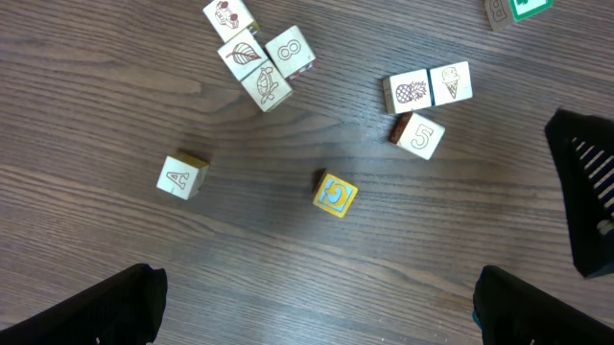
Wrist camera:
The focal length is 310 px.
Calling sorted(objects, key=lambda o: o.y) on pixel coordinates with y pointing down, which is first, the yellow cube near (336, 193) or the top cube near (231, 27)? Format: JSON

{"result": "the top cube"}

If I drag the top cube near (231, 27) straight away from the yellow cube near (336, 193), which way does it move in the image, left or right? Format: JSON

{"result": "left"}

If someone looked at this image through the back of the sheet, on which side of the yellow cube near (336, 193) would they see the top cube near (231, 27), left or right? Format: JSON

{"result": "right"}

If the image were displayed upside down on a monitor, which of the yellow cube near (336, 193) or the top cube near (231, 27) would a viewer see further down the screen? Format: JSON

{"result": "the top cube"}

